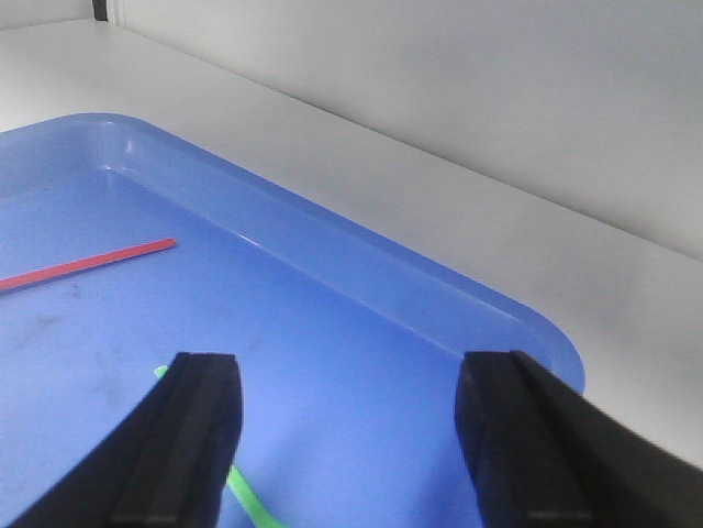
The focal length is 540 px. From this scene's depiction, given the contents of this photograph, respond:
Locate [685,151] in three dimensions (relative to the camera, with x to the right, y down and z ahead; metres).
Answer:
(0.217, -0.063, 0.359)

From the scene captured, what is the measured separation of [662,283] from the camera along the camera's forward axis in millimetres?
349

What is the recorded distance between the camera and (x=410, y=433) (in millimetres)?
221

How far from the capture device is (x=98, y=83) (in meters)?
0.46

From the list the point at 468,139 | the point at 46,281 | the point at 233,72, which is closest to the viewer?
the point at 46,281

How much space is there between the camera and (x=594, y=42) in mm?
361

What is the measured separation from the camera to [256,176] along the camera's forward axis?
1.023 feet

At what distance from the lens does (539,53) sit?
38.1 centimetres

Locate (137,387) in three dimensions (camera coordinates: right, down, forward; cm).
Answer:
(-8.5, 5.6, 21.7)

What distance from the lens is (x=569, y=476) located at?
0.08 metres

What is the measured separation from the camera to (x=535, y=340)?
24.3 centimetres

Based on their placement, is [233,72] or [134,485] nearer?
[134,485]

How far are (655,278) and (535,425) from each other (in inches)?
12.18

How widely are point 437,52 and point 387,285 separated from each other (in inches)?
9.02

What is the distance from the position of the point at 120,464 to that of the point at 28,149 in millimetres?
281

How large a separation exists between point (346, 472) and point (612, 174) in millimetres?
295

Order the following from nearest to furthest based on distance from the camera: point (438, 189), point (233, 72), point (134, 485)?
point (134, 485), point (438, 189), point (233, 72)

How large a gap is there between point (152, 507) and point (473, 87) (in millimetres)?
396

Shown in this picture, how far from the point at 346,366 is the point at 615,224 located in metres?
0.26

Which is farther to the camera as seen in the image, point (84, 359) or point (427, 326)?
point (427, 326)

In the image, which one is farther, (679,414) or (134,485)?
(679,414)

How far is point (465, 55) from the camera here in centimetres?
40.9

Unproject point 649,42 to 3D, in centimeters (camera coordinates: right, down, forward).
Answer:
(18.6, -12.9, 34.5)
